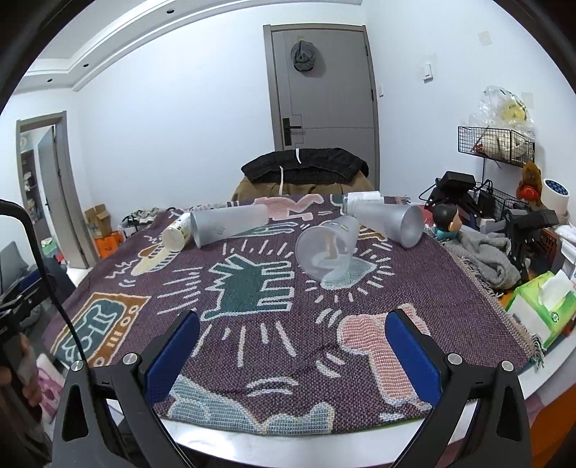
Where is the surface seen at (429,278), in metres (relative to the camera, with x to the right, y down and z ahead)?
(0.216, 0.048, 0.298)

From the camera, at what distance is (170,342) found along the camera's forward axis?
78mm

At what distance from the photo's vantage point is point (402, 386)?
0.540 feet

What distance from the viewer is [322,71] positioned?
1.381m

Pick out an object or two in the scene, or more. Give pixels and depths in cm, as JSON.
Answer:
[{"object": "rug", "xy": [252, 317], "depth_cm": 27.9}]

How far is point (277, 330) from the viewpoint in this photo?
10.09 inches

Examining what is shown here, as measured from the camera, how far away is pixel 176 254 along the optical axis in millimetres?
462

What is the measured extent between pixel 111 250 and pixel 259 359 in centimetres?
281.6

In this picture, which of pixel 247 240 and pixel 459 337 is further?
pixel 247 240

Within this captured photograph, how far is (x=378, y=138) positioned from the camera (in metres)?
1.630

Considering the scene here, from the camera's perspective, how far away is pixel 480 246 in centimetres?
29.9

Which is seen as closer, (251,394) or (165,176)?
(251,394)

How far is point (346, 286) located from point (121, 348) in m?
0.347

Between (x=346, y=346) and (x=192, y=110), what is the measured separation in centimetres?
207.5

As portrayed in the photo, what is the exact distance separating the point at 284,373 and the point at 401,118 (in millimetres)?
1565

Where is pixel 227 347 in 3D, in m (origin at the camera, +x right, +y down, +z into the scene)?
(-0.075, 0.117, 0.234)

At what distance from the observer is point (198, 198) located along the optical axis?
6.275ft

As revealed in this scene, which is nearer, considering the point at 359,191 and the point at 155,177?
the point at 359,191
